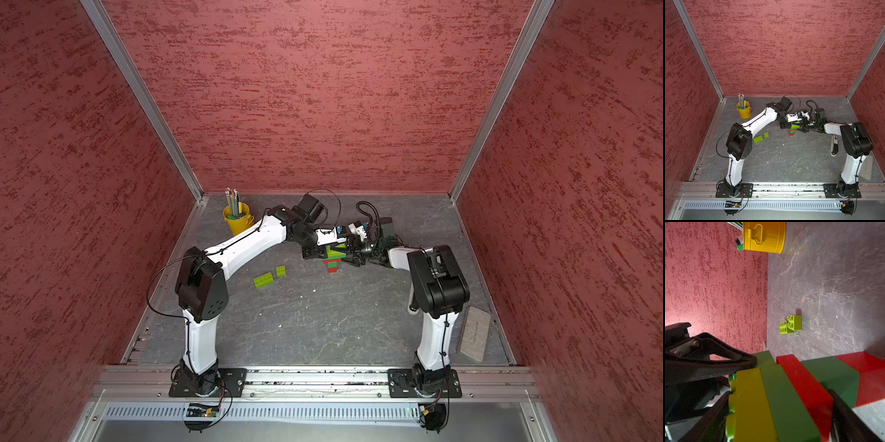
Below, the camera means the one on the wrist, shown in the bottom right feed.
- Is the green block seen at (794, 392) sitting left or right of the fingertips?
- For the green block seen at (794, 392), it's right.
